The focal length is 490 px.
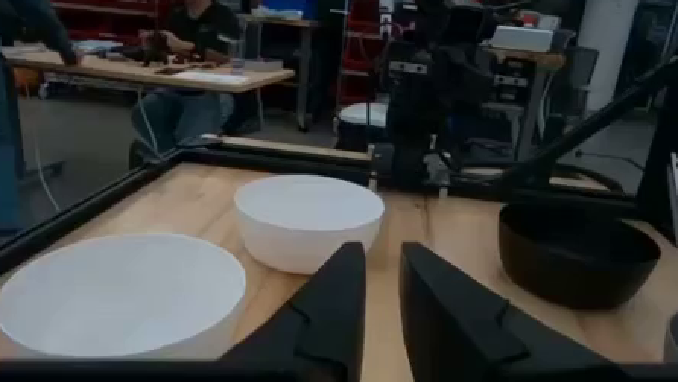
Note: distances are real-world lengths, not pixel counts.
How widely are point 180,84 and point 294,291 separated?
1.886 metres

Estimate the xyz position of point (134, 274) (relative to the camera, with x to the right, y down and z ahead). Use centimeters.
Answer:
(-17.2, 7.0, 41.5)

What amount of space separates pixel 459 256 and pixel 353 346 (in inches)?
20.51

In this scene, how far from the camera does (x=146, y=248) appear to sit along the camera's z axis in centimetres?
40.9

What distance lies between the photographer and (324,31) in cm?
449.2

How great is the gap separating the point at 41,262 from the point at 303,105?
4.169 metres

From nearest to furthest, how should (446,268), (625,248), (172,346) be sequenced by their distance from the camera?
(446,268)
(172,346)
(625,248)

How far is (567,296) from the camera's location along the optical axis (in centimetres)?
47.6

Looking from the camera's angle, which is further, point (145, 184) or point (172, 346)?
point (145, 184)

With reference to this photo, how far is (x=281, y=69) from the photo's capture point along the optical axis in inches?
108.63

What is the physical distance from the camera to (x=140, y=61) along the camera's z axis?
8.315ft

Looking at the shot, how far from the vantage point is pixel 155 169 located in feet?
2.422

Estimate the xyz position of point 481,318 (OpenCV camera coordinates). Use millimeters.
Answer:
(20, 18, 70)

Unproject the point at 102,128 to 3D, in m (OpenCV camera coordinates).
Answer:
(-1.926, -0.508, 4.014)

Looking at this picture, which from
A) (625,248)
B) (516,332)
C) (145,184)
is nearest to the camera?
(516,332)

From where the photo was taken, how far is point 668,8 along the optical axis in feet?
14.182

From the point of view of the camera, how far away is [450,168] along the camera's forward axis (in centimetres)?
78.9

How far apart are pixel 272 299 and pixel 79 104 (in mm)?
4893

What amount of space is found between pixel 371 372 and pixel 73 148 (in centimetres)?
371.1

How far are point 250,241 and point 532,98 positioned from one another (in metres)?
2.239

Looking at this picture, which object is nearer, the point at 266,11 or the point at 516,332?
the point at 516,332

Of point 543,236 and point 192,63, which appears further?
point 192,63

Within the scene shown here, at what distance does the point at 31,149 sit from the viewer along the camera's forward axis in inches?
133.88
